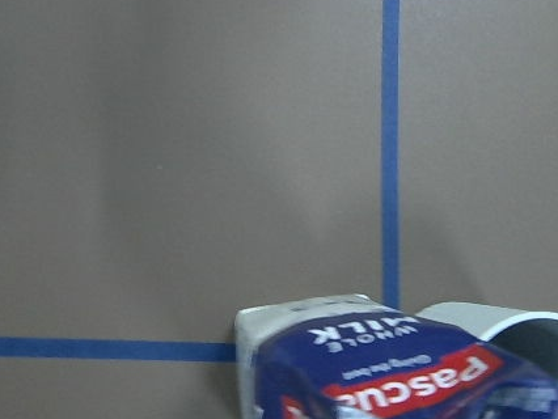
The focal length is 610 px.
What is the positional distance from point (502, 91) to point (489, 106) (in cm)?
1.3

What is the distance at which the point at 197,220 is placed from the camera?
0.334m

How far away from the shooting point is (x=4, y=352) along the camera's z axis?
0.318 metres

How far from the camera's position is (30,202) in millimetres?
325

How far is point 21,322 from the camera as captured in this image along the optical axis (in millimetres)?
320

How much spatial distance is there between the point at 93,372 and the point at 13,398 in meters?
0.041

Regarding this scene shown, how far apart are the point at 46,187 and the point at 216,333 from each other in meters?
0.119

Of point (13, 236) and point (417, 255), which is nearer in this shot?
point (13, 236)

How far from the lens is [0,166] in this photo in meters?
0.324

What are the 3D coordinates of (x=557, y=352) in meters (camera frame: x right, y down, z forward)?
(0.129, 0.067, 0.283)

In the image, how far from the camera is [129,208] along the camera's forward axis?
1.082ft

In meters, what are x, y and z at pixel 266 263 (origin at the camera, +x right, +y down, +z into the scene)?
(-0.007, 0.030, 0.337)

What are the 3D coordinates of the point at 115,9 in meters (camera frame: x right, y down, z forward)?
(-0.090, -0.110, 0.335)

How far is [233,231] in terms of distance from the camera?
336 mm

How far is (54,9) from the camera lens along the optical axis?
332 millimetres

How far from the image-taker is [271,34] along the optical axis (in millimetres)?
345

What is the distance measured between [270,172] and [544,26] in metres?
0.190

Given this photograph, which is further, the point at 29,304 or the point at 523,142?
the point at 523,142

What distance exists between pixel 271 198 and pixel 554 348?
160 mm

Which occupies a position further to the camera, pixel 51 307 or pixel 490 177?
pixel 490 177

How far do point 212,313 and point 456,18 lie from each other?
8.75 inches
